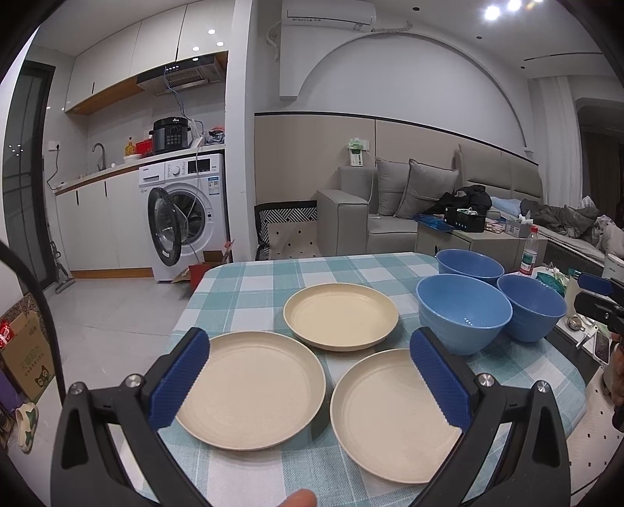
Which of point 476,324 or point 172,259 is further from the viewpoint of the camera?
point 172,259

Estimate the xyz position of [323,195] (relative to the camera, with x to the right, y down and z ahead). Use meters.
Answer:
(0.086, -0.446, 1.616)

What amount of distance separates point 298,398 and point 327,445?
0.233 feet

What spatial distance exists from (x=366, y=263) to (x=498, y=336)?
397mm

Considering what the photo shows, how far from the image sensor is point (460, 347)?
0.875 feet

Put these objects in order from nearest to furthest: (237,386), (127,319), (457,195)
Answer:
(237,386) → (127,319) → (457,195)

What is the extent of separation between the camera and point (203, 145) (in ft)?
4.33

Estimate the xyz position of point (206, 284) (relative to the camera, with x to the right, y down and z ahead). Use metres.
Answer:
(-0.250, 0.059, 0.537)

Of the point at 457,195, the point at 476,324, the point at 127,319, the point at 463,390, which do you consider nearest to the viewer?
the point at 463,390

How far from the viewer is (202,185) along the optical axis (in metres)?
1.28

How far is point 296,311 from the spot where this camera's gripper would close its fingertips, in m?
0.30

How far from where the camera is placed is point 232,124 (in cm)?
121.8

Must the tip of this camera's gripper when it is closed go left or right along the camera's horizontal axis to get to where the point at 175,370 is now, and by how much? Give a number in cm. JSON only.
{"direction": "left", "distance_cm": 5.2}

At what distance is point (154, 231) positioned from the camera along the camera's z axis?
1.28 metres

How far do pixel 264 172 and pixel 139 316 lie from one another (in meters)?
1.40

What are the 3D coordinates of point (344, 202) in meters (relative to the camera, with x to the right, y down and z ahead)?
(0.182, -0.307, 1.254)

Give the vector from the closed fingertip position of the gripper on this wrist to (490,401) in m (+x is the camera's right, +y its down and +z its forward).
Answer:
(0.058, 0.011, -0.080)

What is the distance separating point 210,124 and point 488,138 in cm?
280.0

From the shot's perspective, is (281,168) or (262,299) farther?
(281,168)

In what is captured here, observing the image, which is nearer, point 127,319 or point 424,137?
point 127,319

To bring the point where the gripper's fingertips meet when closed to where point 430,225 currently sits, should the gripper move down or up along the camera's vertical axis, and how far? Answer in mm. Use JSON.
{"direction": "up", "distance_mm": 190}

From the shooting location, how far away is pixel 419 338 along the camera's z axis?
10.1 centimetres

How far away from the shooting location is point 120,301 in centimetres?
119.3

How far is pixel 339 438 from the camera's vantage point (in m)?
0.18

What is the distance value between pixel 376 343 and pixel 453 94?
8.669 feet

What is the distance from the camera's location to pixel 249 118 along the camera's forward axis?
4.672 feet

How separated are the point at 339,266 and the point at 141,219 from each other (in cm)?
148.2
